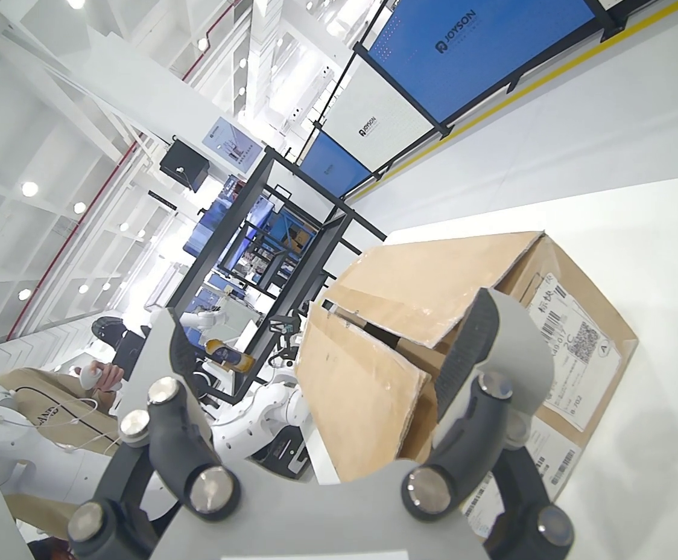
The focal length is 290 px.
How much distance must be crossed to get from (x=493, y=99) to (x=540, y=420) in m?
2.899

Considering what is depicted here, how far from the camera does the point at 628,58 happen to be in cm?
130.8

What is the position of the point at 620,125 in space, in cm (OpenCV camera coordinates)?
(123.5, -67.2, 118.4)

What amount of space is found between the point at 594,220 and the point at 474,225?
214mm

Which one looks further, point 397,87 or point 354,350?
point 397,87

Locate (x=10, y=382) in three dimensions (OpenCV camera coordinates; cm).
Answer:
(-89.0, 28.0, 71.2)

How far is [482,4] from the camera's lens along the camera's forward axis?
174.3 cm

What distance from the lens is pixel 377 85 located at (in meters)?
2.737

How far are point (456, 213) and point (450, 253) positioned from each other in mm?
1836

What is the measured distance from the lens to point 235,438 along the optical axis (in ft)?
1.902

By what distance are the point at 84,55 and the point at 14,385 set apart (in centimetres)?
443.0

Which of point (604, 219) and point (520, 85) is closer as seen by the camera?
point (604, 219)

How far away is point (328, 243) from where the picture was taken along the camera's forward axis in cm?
105.5

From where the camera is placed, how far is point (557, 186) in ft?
4.382

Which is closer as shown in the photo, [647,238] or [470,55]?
[647,238]

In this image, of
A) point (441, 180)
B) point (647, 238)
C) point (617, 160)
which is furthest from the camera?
point (441, 180)

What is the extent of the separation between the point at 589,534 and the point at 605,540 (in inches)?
0.48

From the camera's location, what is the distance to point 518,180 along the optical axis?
1582 millimetres

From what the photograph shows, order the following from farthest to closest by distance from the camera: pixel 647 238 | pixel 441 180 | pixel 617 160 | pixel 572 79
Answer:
pixel 441 180
pixel 572 79
pixel 617 160
pixel 647 238

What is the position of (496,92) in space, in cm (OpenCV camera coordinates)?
(132.1, -156.5, 236.3)

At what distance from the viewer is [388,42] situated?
7.641ft

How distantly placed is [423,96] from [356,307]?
2.954 metres

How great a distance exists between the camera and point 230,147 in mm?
3608
